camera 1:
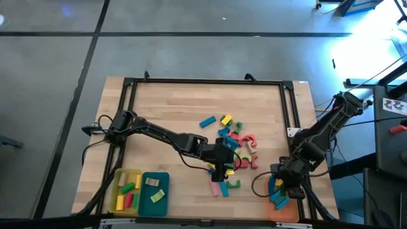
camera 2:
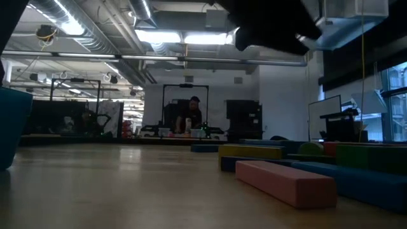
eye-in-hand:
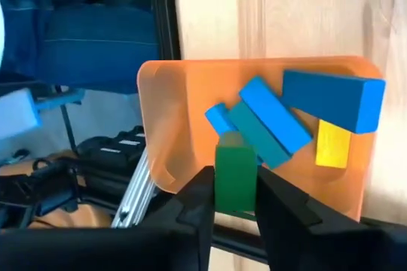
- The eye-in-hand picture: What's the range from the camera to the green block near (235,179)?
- About 3.5 inches.
